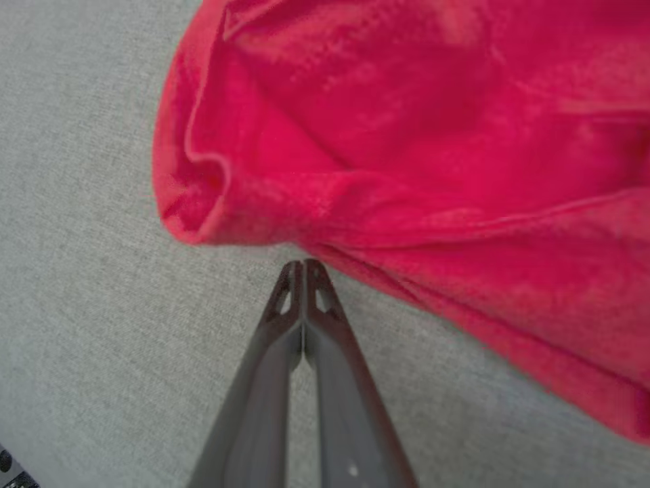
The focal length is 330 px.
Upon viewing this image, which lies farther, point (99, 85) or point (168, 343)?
point (99, 85)

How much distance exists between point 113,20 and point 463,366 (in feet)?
0.756

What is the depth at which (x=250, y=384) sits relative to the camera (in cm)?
6.3

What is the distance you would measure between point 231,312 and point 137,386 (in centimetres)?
5.1

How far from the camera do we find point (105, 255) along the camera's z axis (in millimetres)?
137

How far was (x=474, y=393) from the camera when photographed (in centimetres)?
10.1

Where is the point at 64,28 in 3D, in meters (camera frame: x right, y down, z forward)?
(-0.153, -0.128, 0.177)

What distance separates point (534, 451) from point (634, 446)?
0.025 m

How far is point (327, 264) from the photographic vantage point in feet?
0.377

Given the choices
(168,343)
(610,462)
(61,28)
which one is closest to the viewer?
(610,462)

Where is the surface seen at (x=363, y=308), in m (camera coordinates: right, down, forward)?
(0.012, 0.021, 0.111)

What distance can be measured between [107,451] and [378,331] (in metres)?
0.121

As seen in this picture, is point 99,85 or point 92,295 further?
point 99,85

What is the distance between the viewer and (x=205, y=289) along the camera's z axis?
0.403 ft

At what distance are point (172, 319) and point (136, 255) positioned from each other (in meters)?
0.033

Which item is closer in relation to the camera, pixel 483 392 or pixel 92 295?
pixel 483 392

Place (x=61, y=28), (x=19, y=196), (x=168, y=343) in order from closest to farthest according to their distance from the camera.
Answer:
(x=168, y=343), (x=19, y=196), (x=61, y=28)

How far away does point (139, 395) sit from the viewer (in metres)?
0.124

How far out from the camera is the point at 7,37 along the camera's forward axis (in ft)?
0.628

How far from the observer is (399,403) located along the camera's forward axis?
10.4 centimetres

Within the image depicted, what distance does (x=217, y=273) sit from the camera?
4.86 inches

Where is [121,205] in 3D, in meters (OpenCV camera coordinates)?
(-0.090, -0.017, 0.139)

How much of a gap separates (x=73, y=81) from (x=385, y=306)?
195 mm
